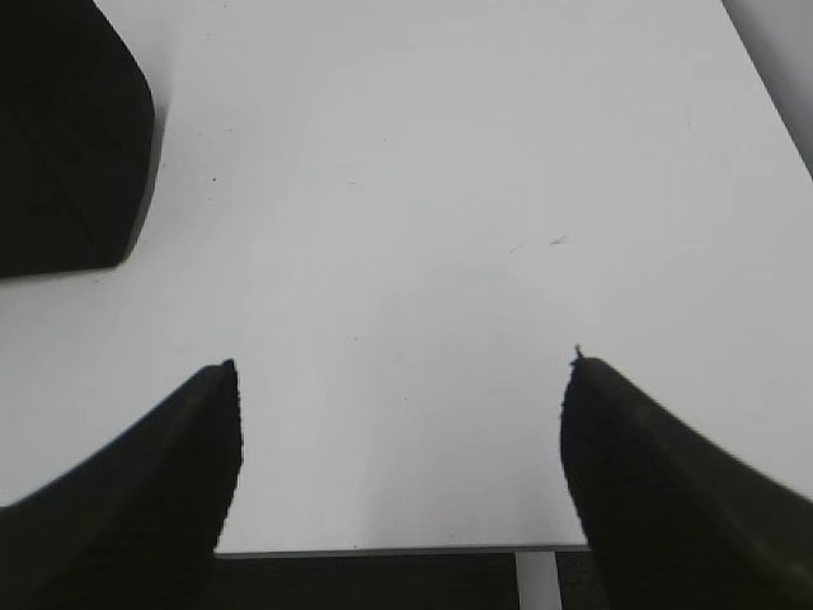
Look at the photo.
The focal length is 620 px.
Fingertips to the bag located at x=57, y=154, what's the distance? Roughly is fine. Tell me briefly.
The gap is 30 centimeters.
